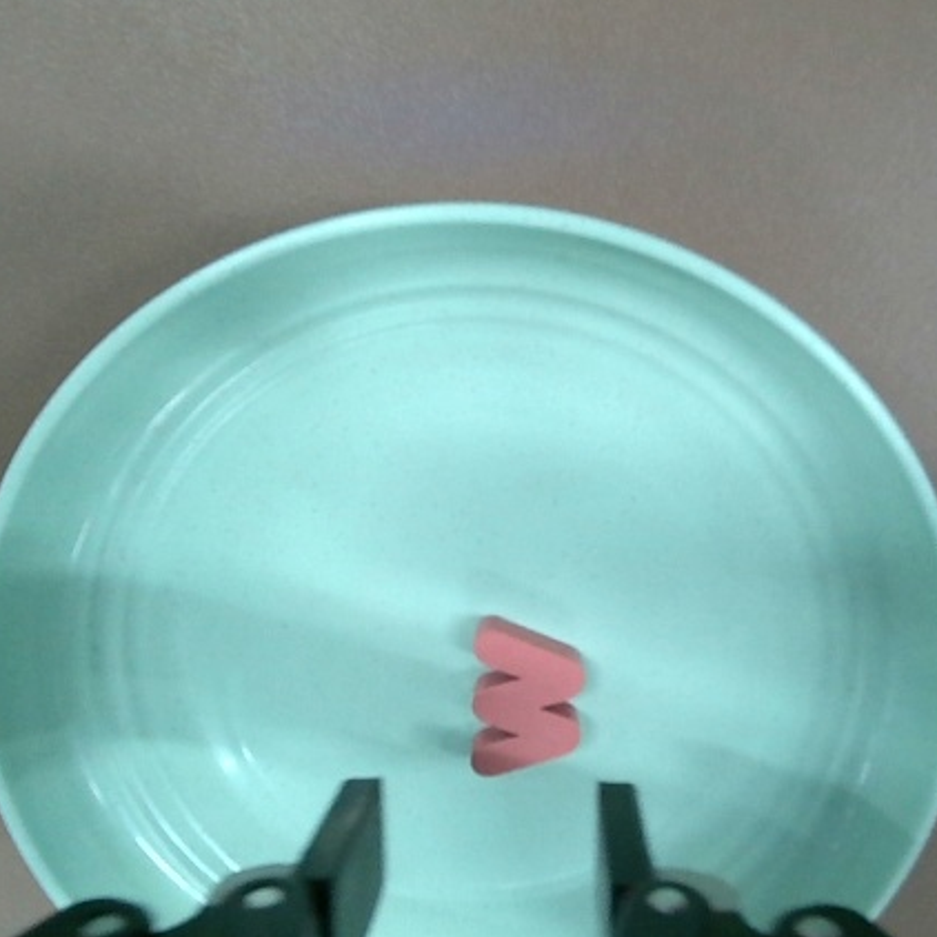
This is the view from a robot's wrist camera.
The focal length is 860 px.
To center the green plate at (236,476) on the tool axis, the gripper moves 5.3cm to the left and 6.7cm up.
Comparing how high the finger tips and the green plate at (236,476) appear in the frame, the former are lower.
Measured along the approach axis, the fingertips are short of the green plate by 1.9cm.
